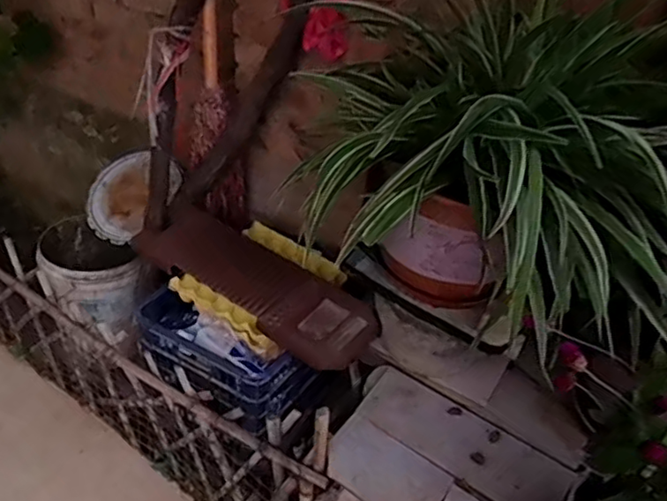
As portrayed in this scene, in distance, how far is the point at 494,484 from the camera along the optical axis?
1.106 metres

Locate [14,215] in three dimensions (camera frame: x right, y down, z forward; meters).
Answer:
(-1.189, -0.133, 2.178)

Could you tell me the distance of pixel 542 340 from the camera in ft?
2.691

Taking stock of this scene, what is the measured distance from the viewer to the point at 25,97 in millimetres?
2012

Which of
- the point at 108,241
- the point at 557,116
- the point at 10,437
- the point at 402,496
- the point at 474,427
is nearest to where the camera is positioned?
the point at 557,116

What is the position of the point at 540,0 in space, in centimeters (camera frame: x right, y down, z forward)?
(31.0, -37.8, 102.1)

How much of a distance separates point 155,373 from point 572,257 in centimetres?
84.8

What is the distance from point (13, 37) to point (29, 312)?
833 mm

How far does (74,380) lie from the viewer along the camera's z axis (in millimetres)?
1596

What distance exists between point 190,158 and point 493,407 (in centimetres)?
88.7

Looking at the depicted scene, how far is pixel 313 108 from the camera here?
1356 mm

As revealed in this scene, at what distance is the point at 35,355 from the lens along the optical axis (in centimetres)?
167.3

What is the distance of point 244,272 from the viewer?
4.683ft

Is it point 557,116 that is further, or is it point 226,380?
point 226,380

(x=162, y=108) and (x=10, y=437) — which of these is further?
(x=10, y=437)

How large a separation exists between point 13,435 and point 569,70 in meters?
1.514

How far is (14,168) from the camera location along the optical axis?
7.248 feet

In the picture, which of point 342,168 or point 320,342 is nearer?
point 342,168

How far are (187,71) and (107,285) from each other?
611 mm

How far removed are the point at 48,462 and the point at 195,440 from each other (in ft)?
1.571

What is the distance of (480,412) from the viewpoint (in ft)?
3.993

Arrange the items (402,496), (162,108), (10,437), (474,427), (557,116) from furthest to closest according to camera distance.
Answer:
(10,437), (162,108), (474,427), (402,496), (557,116)

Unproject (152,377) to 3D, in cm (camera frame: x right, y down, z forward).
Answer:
(-39.3, 27.4, 127.4)
